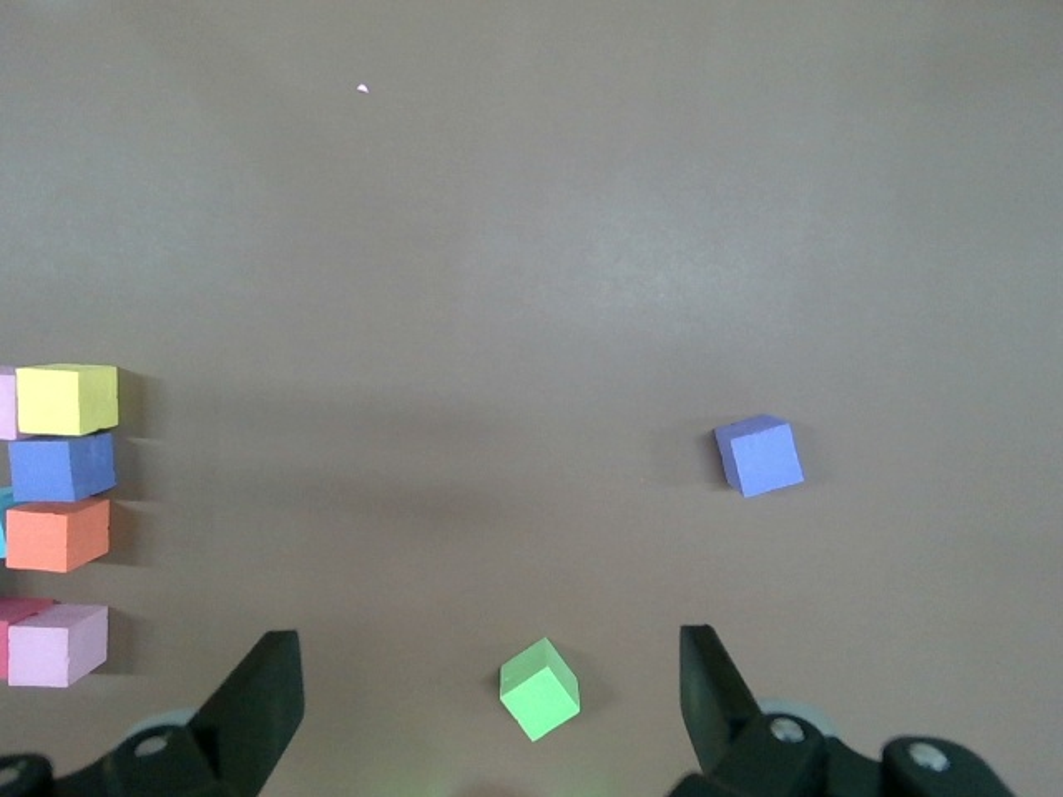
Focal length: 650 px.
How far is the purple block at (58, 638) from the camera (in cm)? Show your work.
Real size ≈ 8.3 cm
Endpoints: (58, 605), (58, 686)
Size in pixels = 686 - 605 = 81 px
Depth = focal length · real size / size in pixels = 650 · 8.3 / 81 = 66.6 cm
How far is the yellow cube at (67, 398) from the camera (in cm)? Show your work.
Real size ≈ 6.9 cm
Endpoints: (67, 364), (67, 435)
Size in pixels = 435 - 364 = 71 px
Depth = focal length · real size / size in pixels = 650 · 6.9 / 71 = 63.2 cm
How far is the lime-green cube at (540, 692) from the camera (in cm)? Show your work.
Real size ≈ 8.1 cm
Endpoints: (516, 656), (561, 723)
Size in pixels = √((561 - 516)² + (723 - 656)²) = 81 px
Depth = focal length · real size / size in pixels = 650 · 8.1 / 81 = 65.0 cm
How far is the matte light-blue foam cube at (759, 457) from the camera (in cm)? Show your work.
Real size ≈ 7.0 cm
Endpoints: (749, 419), (768, 490)
Size in pixels = √((768 - 749)² + (490 - 419)²) = 73 px
Depth = focal length · real size / size in pixels = 650 · 7.0 / 73 = 62.3 cm
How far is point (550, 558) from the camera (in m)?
0.684
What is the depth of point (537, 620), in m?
0.693
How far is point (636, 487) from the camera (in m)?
0.672
